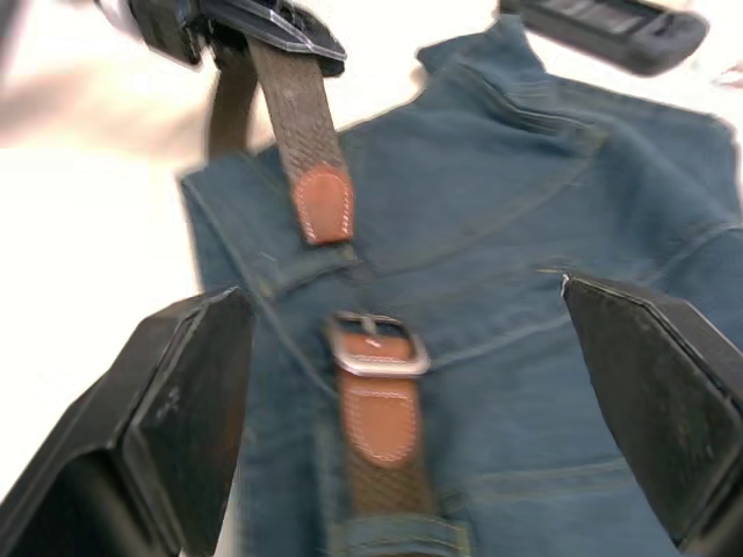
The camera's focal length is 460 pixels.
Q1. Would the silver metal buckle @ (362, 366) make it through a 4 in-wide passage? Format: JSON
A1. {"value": true}

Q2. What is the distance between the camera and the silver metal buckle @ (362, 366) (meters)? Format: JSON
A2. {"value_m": 0.177}

